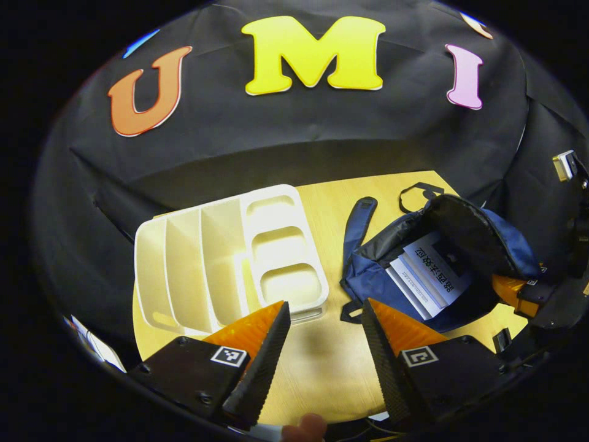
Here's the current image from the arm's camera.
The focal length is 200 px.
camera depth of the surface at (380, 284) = 13.6 inches
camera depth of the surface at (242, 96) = 15.0 inches
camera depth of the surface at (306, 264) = 11.3 inches
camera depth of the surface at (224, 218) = 14.5 inches
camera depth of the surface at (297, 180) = 24.2 inches
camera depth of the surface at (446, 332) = 9.7 inches
